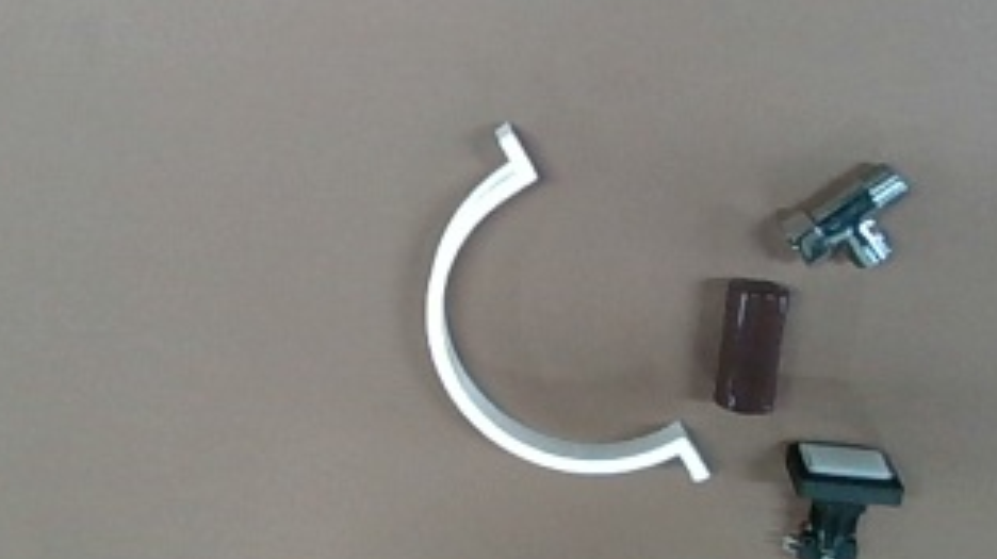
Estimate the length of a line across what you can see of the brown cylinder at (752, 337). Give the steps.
Actual size ≈ 6.4 cm
Edges: (743, 414), (759, 284)
Apparent size = √((759 − 743)² + (414 − 284)²) = 131 px
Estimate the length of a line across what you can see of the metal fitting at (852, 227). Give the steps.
Actual size ≈ 5.4 cm
Edges: (804, 256), (902, 197)
Apparent size = √((902 − 804)² + (256 − 197)²) = 114 px
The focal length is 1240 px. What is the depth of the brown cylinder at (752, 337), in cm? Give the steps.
Distance = focal length × actual size / apparent size = 1240 × 6.4 / 131 = 60.6 cm
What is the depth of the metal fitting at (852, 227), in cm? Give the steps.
Distance = focal length × actual size / apparent size = 1240 × 5.4 / 114 = 58.7 cm
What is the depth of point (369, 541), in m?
0.650
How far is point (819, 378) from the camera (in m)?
0.617
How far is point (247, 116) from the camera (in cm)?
60.8
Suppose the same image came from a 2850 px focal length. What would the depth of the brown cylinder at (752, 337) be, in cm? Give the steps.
Distance = focal length × actual size / apparent size = 2850 × 6.4 / 131 = 139.2 cm
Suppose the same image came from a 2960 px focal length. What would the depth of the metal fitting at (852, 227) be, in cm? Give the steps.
Distance = focal length × actual size / apparent size = 2960 × 5.4 / 114 = 140.2 cm
